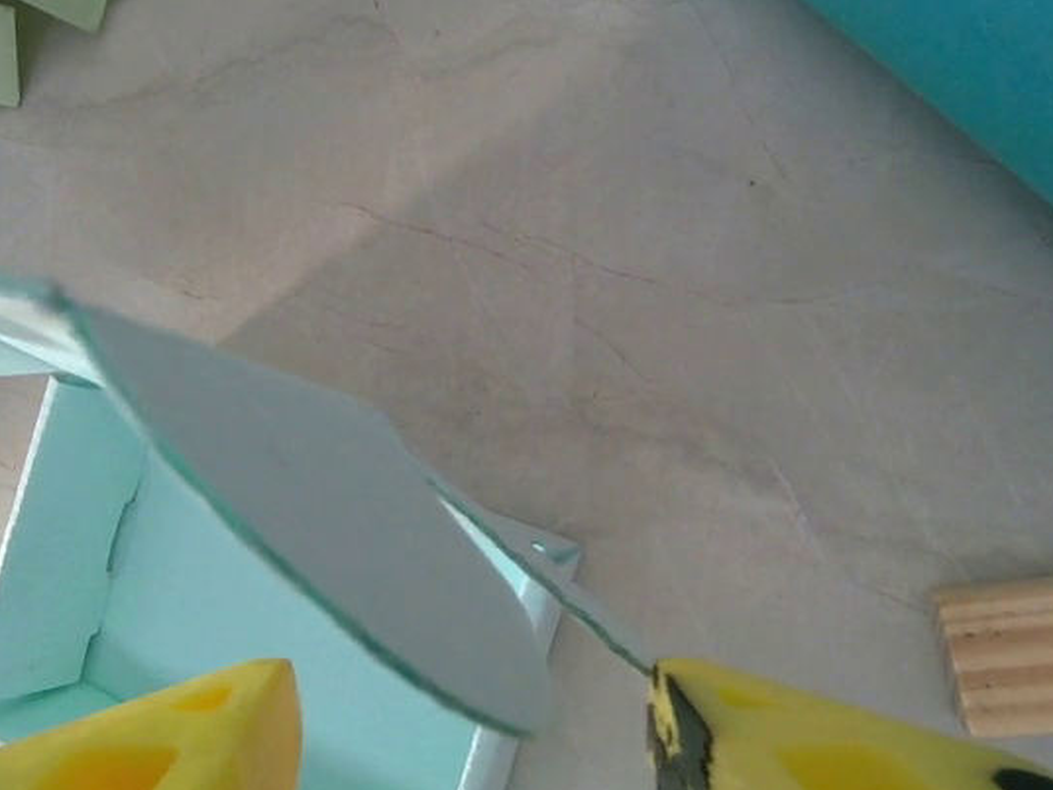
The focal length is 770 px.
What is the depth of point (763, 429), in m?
0.193
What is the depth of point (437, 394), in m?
0.224
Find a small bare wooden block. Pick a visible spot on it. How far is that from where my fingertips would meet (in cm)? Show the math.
Where the fingertips would meet: at (470, 700), depth ≈ 9.3 cm
Small bare wooden block: at (1020, 637), depth ≈ 15.9 cm
Ahead = object depth - fingertip depth = 15.9 - 9.3 = 6.6 cm
Right of the fingertips ≈ 11.5 cm
Down from the fingertips ≈ 1.2 cm
Straight-line distance = √(ahead² + right² + down²) = √(6.6² + 11.5² + 1.2²) = 13.3 cm
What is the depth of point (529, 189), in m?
0.219
